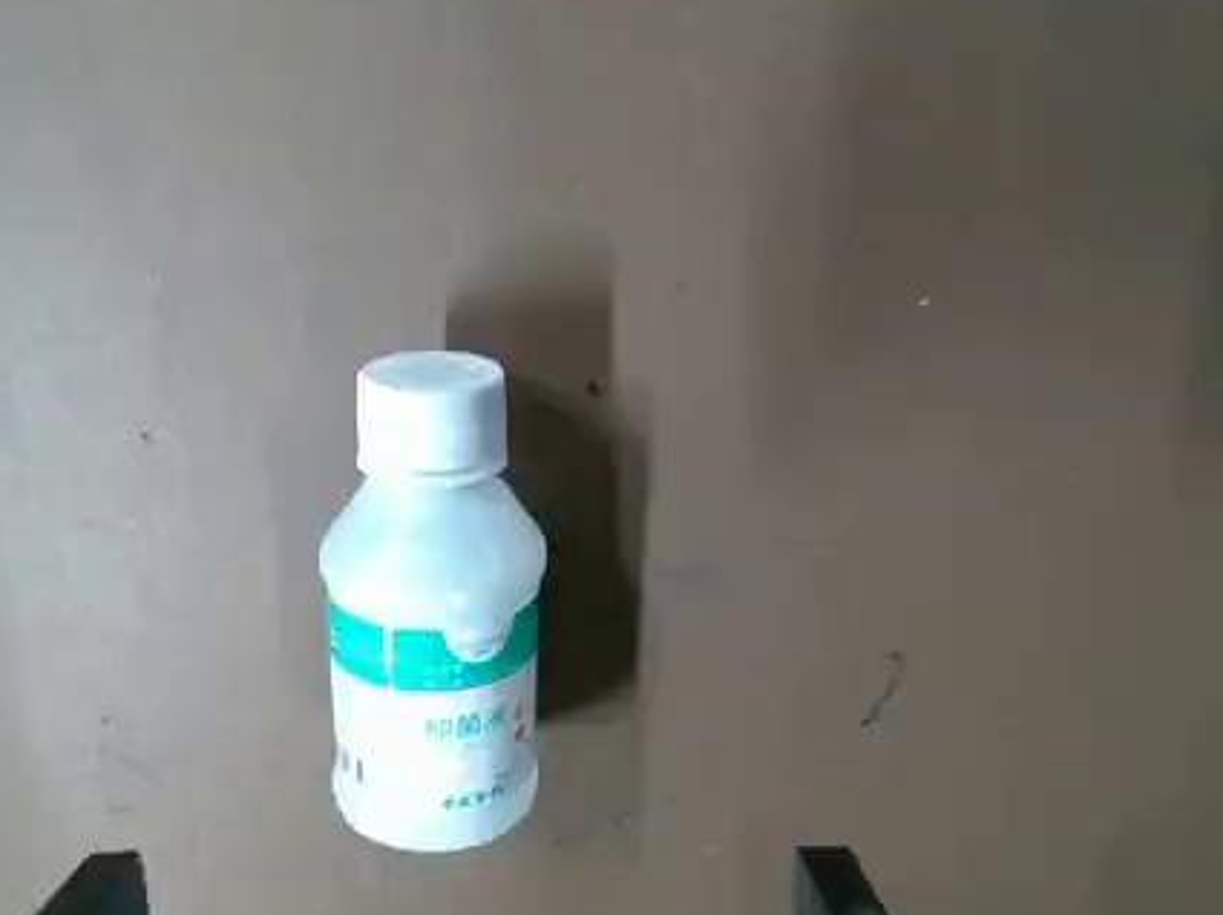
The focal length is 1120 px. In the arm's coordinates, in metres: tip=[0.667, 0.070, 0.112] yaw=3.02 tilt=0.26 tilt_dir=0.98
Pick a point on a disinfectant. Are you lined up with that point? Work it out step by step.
Disinfectant: at (430, 622)
Where the gripper would land: (548, 601)
Error right in the image ~ -0.020 m
Error up in the image ~ 0.003 m
Image right, in the arm's axes = (cos(yaw), sin(yaw)) = (cos(3.02), sin(3.02)) = (-0.993, 0.121)
Image up, in the arm's axes = (-sin(yaw), cos(yaw)) = (-0.121, -0.993)
Move = error right * image right + error up * image up = -0.020 * (-0.993, 0.121) + 0.003 * (-0.121, -0.993) = (0.019, -0.005) m
New position = tip + move = (0.667, 0.070) + (0.019, -0.005) = (0.686, 0.065) m
Length of the move = sqrt(0.019**2 + (-0.005)**2) = 0.01965 m
Lined up (within 0.02 m)? 0.01965 < 0.02, so yes
